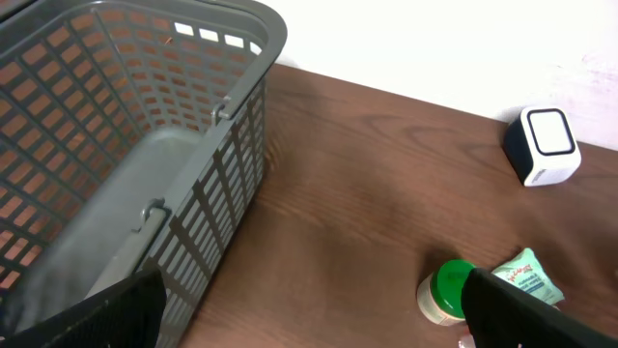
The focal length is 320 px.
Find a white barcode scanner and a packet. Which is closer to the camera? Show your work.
White barcode scanner: at (539, 145), depth ≈ 52.1 cm
Packet: at (519, 272), depth ≈ 43.9 cm
Depths: 43.9 < 52.1
Answer: packet
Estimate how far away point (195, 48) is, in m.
0.414
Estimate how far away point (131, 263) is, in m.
0.182
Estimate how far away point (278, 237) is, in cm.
49.0
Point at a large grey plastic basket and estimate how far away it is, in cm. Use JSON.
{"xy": [131, 73], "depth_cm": 45.4}
